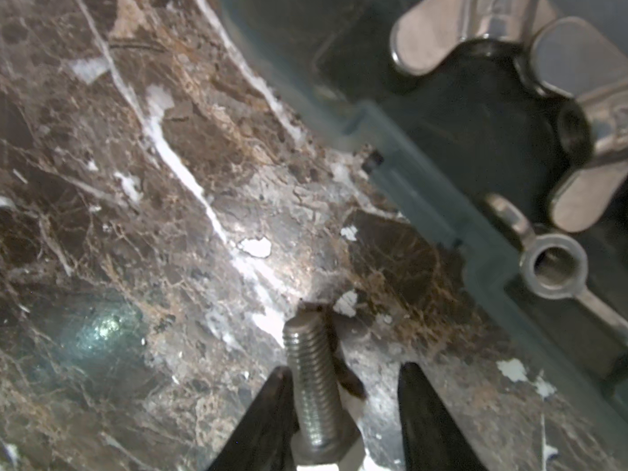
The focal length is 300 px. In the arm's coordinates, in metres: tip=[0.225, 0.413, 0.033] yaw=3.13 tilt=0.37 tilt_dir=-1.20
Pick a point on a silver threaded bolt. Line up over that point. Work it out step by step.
Silver threaded bolt: pixel (321, 411)
Where the gripper would land: (351, 344)
Gap right in the image ≈ -0.008 m
Gap up in the image ≈ -0.014 m
Image right, in the arm's axes = (cos(yaw), sin(yaw)) = (cos(3.13), sin(3.13)) = (-1.000, 0.012)
Image up, in the arm's axes = (-sin(yaw), cos(yaw)) = (-0.012, -1.000)
Move = gap right * image right + gap up * image up = -0.008 * (-1.000, 0.012) + (-0.014) * (-0.012, -1.000) = (0.008, 0.014) m
New position = tip + move = (0.225, 0.413) + (0.008, 0.014) = (0.233, 0.427) m
Length of the move = sqrt(0.008^2 + 0.014^2) = 0.016 m
Lined up before the move (within 0.02 m)? 0.016 < 0.02, so yes
